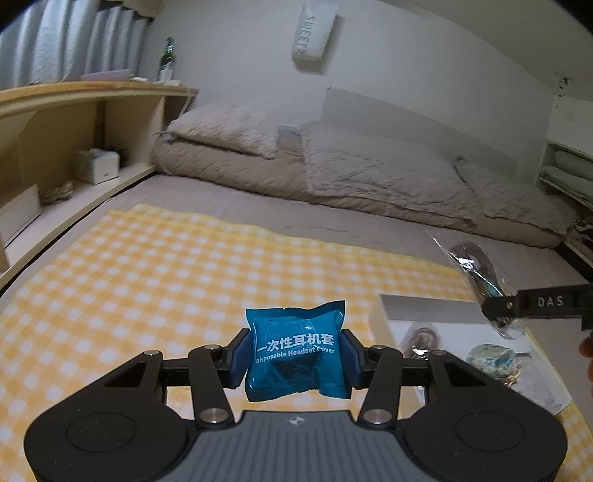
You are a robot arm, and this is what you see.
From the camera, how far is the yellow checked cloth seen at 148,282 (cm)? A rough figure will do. Approximately 39 centimeters.
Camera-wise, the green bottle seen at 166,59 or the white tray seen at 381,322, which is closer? That's the white tray.
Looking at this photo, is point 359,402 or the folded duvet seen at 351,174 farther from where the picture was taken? The folded duvet seen at 351,174 lies farther out.
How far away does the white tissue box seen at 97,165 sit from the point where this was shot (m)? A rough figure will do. It's about 0.58 meters away.
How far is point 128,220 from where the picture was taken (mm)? Its depth is about 518 millimeters.
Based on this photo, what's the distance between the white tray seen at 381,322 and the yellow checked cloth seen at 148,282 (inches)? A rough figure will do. It's about 14 inches.
